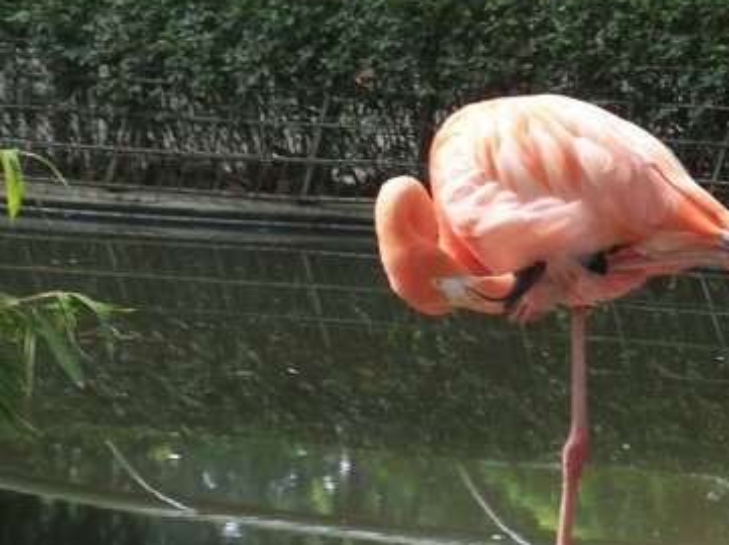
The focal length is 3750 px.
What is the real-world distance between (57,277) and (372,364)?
3.49 m

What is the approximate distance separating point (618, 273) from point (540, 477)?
13.5 feet

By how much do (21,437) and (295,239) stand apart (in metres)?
7.63

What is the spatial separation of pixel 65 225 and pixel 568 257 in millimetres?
13235

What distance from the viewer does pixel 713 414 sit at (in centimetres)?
1390

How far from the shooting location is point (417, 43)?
2176cm

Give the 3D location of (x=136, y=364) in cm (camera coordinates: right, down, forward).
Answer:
(-92, 37, 1514)

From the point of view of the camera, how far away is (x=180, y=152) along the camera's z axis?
22.7 metres

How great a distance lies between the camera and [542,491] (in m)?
12.1

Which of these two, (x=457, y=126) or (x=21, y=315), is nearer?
(x=457, y=126)

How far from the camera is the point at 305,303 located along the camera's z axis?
17.4 m

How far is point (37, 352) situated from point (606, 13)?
6.56 meters

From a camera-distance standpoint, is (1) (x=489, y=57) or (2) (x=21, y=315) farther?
(1) (x=489, y=57)

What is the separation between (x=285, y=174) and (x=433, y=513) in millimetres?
10696

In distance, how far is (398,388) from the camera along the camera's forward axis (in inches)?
571

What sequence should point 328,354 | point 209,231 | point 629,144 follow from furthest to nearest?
point 209,231
point 328,354
point 629,144

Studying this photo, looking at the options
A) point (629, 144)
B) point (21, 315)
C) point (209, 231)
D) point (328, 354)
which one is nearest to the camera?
point (629, 144)

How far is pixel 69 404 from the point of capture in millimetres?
14008

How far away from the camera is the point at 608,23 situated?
69.2 ft

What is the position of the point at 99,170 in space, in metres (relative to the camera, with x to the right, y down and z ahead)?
(-1.62, -0.63, 23.06)

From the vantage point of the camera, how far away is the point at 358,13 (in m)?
22.2

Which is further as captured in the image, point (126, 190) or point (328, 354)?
point (126, 190)

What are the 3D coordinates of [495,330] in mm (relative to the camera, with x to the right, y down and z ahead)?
(565, 248, 16115)
